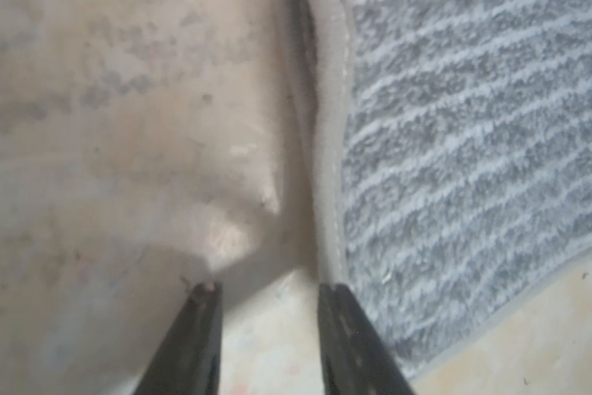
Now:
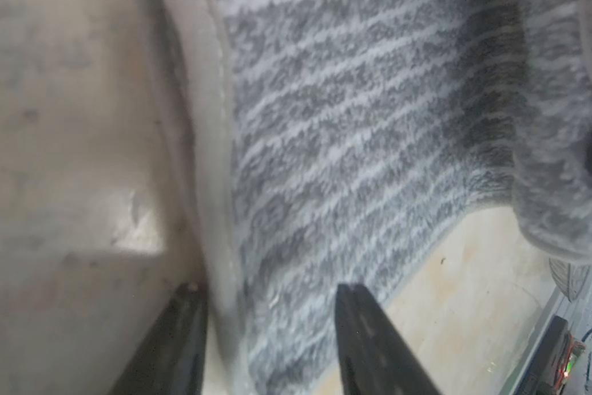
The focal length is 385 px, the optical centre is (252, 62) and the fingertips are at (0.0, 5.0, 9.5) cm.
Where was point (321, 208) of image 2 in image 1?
[434, 194]
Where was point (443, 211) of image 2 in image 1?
[584, 223]
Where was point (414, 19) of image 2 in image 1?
[545, 9]
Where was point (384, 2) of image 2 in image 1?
out of view
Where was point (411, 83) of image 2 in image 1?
[542, 76]
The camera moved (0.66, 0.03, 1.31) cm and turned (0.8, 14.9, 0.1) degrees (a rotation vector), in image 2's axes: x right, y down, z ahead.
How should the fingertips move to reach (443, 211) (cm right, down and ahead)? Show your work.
In image 1: (584, 223)
Lens distortion: small, but non-square pixels can throw off triangulation
Estimated depth ≈ 14.4 cm
Right of the camera ≈ 7.2 cm
Down from the camera ≈ 5.2 cm
From the fingertips = (right, down, depth) - fingertips = (7.2, 5.2, 14.4) - (0.0, 5.0, 9.5) = (7.2, 0.2, 4.9) cm
Is that point where the fingertips would close? no
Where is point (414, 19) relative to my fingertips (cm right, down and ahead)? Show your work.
In image 1: (545, 9)
Lens distortion: small
Without the rotation = (545, 9) rotated by (-0.8, -14.9, -0.1) degrees = (410, 21)
Parallax in x = 410 - 414 = -4 px, too small to triangulate
Estimated depth ≈ 10.7 cm
Right of the camera = (x - centre x) * depth / focal length = (414 - 252) * 10.7 / 385 = 4.5 cm
Down from the camera = (y - centre y) * depth / focal length = (19 - 62) * 10.7 / 385 = -1.2 cm
From the fingertips = (right, down, depth) - fingertips = (4.5, -1.2, 10.7) - (0.0, 5.0, 9.5) = (4.5, -6.2, 1.2) cm
Is that point where the fingertips would close? no
